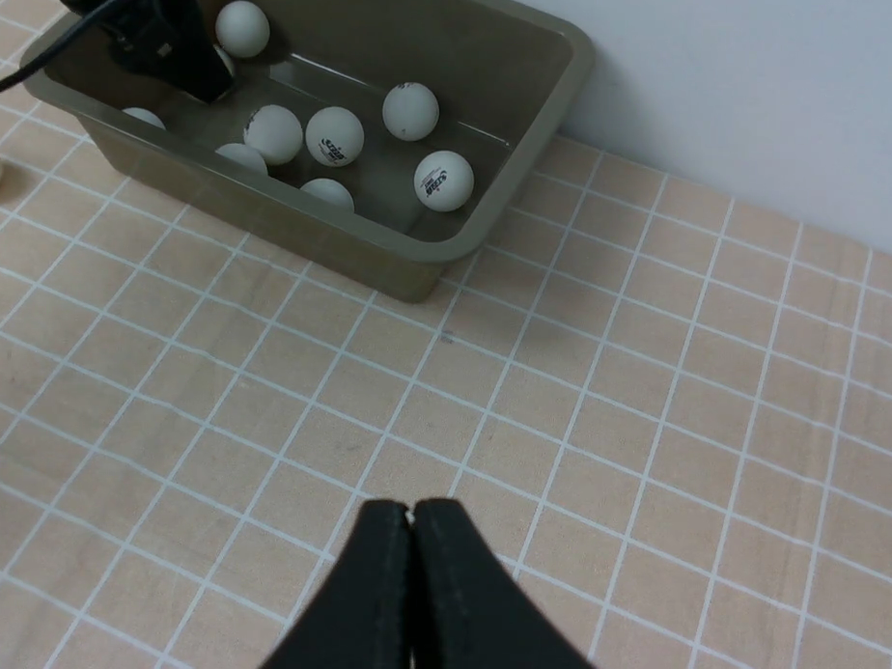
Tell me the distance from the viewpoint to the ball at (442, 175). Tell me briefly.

566 millimetres, roughly.

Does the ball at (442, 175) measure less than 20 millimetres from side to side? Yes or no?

no

